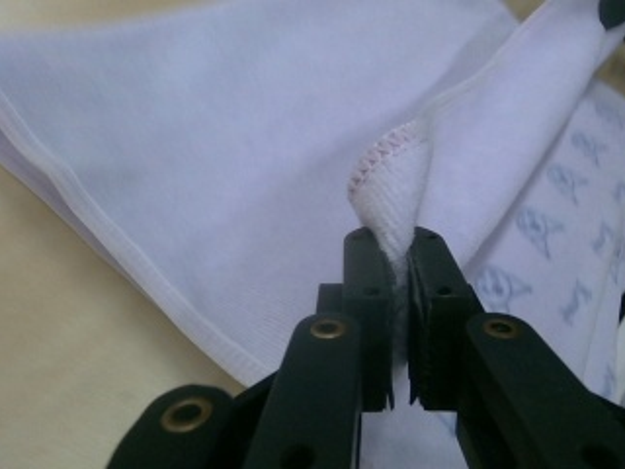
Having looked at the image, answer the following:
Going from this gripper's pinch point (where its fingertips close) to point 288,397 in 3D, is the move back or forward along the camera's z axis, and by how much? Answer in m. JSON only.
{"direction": "back", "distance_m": 0.054}

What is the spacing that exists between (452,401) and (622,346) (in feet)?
0.820

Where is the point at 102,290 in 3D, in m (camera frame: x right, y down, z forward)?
(-0.070, 0.019, 0.149)

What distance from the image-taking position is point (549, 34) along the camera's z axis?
23.1 centimetres

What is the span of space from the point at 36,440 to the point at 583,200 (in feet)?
0.804

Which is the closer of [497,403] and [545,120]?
[497,403]

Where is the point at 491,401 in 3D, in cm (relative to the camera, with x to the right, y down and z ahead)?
(2.5, 2.3, 5.7)

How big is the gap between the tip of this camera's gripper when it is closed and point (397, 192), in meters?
0.019

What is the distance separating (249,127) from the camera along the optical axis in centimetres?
18.4

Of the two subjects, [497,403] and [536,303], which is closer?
[497,403]

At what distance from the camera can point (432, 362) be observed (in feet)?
0.247

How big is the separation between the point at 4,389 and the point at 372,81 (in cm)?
20.1

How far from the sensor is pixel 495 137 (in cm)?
17.8

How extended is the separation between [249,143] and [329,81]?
65mm

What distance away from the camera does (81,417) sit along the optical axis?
0.416 ft

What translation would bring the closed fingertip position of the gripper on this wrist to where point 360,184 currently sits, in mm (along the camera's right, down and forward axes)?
(-6, -21, 6)

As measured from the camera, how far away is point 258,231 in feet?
0.534

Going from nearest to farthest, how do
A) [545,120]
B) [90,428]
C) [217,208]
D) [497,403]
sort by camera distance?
[497,403]
[90,428]
[217,208]
[545,120]

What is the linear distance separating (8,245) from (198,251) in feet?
0.215

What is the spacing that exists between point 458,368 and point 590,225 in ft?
0.572

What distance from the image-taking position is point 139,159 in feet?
0.483

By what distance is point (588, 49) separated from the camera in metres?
0.236

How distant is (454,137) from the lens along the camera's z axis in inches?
6.78

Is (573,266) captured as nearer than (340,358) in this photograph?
No

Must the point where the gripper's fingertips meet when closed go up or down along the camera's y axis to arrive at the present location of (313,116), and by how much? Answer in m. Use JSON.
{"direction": "up", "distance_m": 0.064}

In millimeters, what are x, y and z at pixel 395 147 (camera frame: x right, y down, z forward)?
(24, -25, 121)

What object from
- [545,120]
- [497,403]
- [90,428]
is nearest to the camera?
[497,403]
